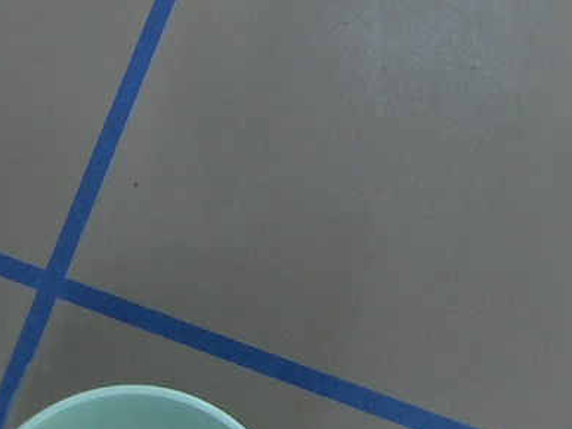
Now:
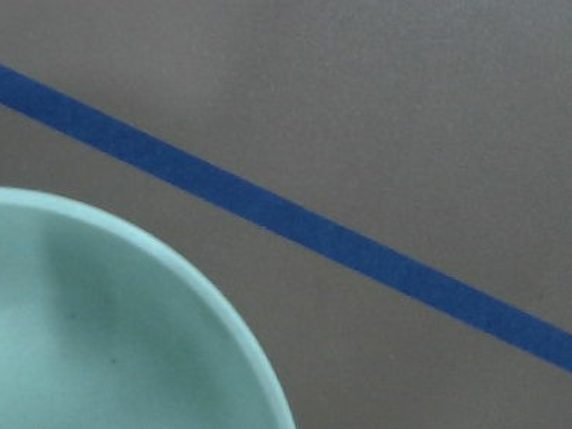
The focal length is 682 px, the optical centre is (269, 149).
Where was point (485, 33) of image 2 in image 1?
[400, 242]
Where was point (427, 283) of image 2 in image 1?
[382, 405]
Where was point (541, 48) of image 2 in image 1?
[436, 247]
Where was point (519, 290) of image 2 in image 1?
[441, 404]
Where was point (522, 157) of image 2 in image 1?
[432, 318]
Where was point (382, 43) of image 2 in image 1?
[336, 255]
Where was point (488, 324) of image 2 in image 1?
[423, 428]
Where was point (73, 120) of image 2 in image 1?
[153, 323]
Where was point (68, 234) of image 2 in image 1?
[164, 406]
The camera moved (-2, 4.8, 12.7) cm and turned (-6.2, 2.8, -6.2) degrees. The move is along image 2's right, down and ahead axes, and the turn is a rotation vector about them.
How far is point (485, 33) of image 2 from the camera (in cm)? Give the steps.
In image 1: (400, 242)
Lens distortion: small
Corrected for the turn = (400, 242) rotated by (6.2, -2.8, 6.2) degrees = (358, 179)
Shift in y = 179 - 33 = 146 px
Pixels from centre = 179 - 149 = 30 px
Depth = (focal length * move down - pixels from centre * move ahead) / shift = (682 * 4.8 - 30 * 12.7) / 146 = (3273.6 - 381) / 146 = 2892.6 / 146 = 19.8 cm
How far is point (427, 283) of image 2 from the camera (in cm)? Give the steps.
In image 1: (382, 405)
Lens distortion: small
Corrected for the turn = (382, 405) rotated by (6.2, -2.8, 6.2) degrees = (322, 331)
Shift in x = 322 - 427 = -105 px
Pixels from centre = 322 - 269 = 53 px
Depth = (focal length * move right - pixels from centre * move ahead) / shift = (682 * (-2) - 53 * 12.7) / (-105) = (-1364 - 673.1) / (-105) = -2037.1 / (-105) = 19.4 cm
